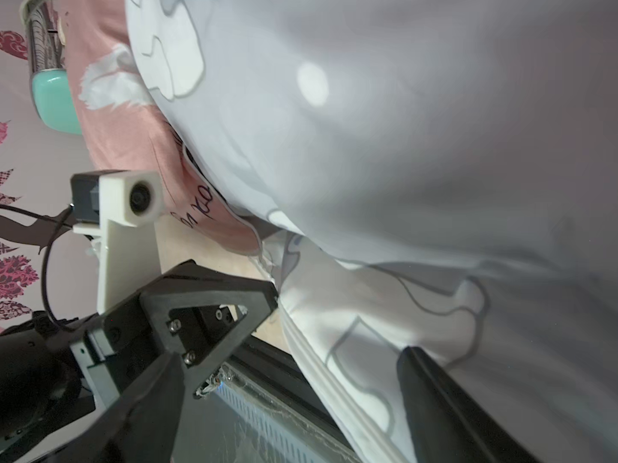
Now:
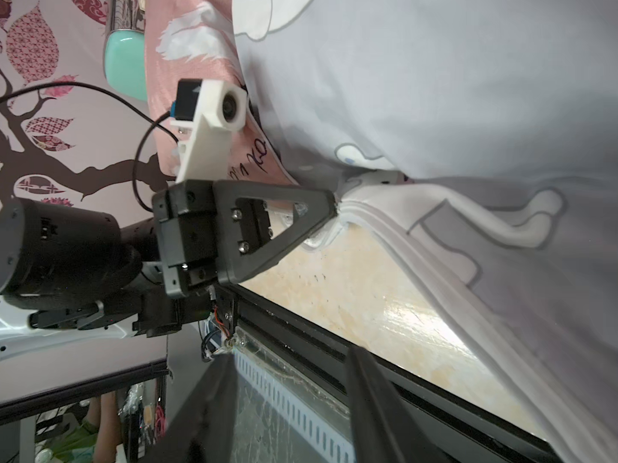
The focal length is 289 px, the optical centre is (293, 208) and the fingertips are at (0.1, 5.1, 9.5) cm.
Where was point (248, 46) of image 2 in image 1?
[164, 102]
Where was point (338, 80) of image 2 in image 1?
[248, 156]
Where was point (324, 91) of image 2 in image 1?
[240, 161]
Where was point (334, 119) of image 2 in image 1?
[257, 187]
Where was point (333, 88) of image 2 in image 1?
[247, 161]
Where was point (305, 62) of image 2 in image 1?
[217, 130]
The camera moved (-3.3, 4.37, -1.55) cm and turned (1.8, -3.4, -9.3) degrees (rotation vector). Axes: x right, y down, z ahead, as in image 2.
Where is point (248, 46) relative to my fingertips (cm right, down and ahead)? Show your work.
Match in image 1: (164, 102)
Lens distortion: small, but non-square pixels can throw off triangulation
Estimated depth ≈ 22.4 cm
Right of the camera ≈ -3.5 cm
Down from the camera ≈ -11.7 cm
From the fingertips = (right, down, depth) - fingertips = (-3.5, -11.7, 22.4) - (0.1, 5.1, 9.5) = (-3.6, -16.8, 12.9) cm
If I closed now, would that point be between the fingertips? no
